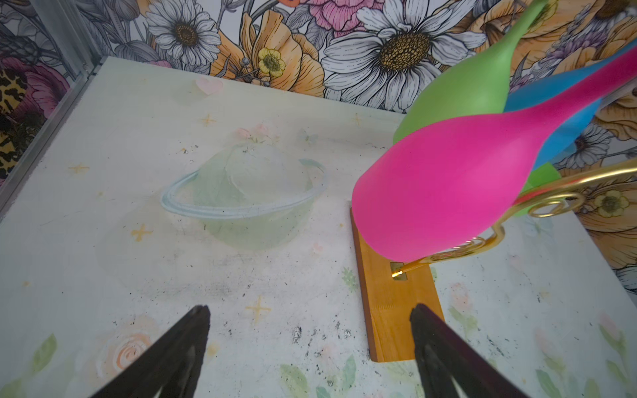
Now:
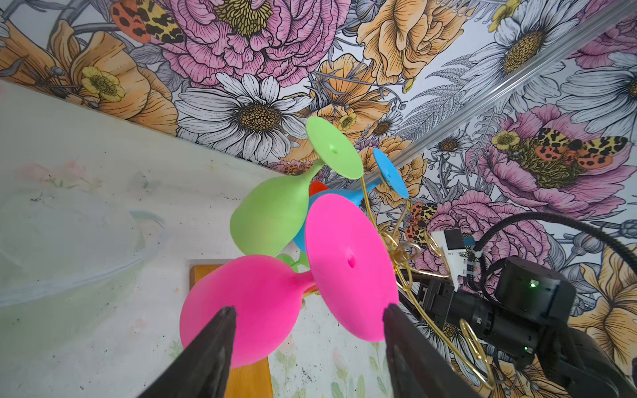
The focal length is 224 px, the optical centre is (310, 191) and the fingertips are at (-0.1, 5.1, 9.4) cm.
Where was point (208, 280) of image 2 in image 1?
[383, 159]
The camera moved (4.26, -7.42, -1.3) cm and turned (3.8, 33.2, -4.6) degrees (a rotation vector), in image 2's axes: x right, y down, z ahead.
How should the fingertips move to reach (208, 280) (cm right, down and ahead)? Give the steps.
Match in image 1: (383, 159)
Lens distortion: small
With the camera's turn undone = (383, 159) rotated by (-3.8, -33.2, 4.6) degrees = (251, 175)
Disparity in y = 175 - 280 = -105 px
Pixels from centre = 175 - 191 = -16 px
Depth = (focal length * move down - pixels from centre * move ahead) / disparity = (224 * (-7.42) - (-16) * (-1.3)) / (-105) = (-1662.08 - 20.8) / (-105) = -1682.88 / (-105) = 16.0 cm
Right of the camera ≈ -7.3 cm
Down from the camera ≈ 5.9 cm
Offset = (right, down, depth) - fingertips = (-7.3, 5.9, 16.0) - (-0.1, 5.1, 9.4) = (-7.2, 0.8, 6.6) cm
Is that point where the fingertips would close? no
